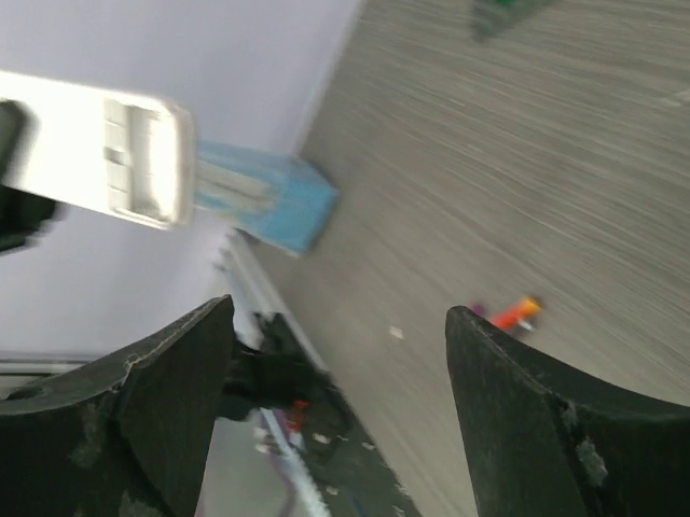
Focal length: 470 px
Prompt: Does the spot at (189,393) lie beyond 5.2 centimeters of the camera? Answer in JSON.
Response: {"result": true}

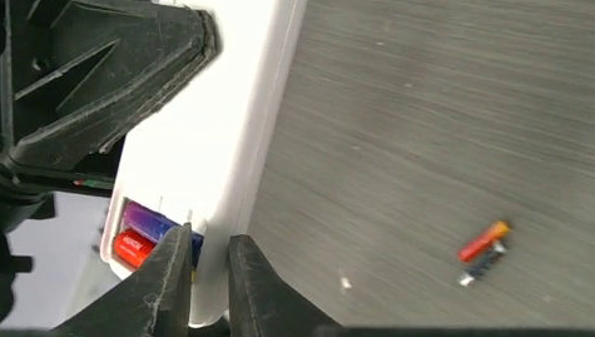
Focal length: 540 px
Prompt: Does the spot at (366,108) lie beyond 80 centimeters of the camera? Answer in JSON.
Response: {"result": false}

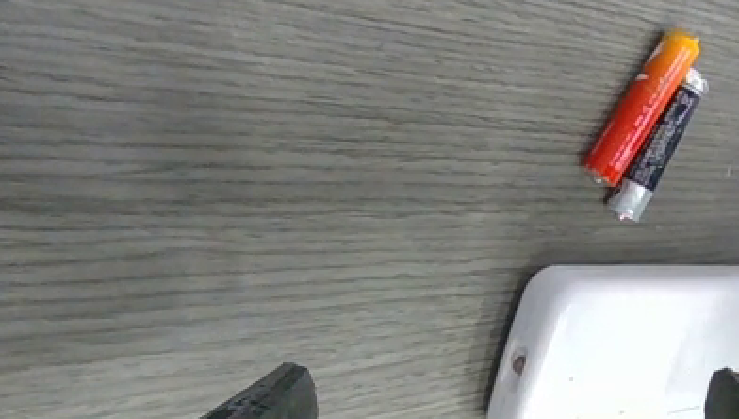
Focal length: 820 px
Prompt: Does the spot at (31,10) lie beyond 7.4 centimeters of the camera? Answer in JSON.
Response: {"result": true}

